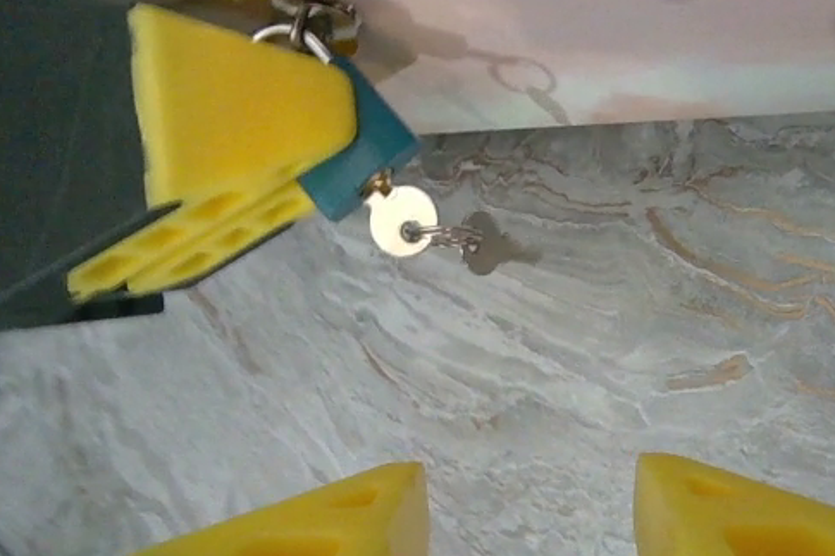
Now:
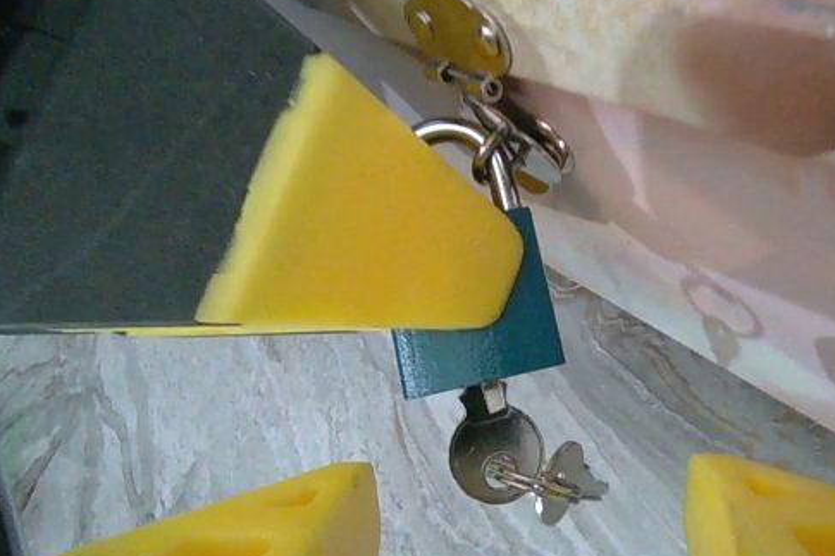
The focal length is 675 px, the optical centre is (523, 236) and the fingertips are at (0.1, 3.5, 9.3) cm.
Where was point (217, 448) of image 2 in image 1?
[243, 471]
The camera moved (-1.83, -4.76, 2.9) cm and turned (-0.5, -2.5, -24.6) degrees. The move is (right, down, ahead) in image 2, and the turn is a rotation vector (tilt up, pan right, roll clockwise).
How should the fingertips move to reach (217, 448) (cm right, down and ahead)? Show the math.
Match in image 1: (243, 471)
Lens distortion: small
With the camera's turn undone = (243, 471) rotated by (0.5, 2.5, 24.6) degrees = (208, 332)
Disparity in y = 332 - 448 = -116 px
Pixels from centre = 332 - 236 = 96 px
Depth = (focal length * move down - pixels from centre * move ahead) / disparity = (675 * (-4.76) - 96 * 2.9) / (-116) = (-3213 - 278.4) / (-116) = -3491.4 / (-116) = 30.1 cm
Right of the camera: about -13.8 cm
Down from the camera: about 9.6 cm
Offset = (right, down, depth) - fingertips = (-13.8, 9.6, 30.1) - (0.1, 3.5, 9.3) = (-13.9, 6.1, 20.8) cm
Would the fingertips close on that exact spot? no
